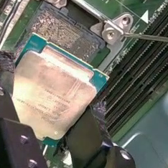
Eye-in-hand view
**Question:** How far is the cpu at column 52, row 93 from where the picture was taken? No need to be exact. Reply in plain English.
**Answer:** The cpu at column 52, row 93 sits about 14 centimeters away.

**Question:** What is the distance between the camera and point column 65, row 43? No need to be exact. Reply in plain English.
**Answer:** It's about 20 centimeters away.

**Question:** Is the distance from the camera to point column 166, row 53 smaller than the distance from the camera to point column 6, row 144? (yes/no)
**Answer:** no

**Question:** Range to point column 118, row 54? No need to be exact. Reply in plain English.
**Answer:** Roughly 21 centimeters.

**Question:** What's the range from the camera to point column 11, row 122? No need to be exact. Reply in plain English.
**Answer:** Roughly 9 centimeters.

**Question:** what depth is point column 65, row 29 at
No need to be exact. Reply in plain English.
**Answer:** 20 centimeters.

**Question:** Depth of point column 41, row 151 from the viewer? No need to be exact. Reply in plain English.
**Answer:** About 8 centimeters.

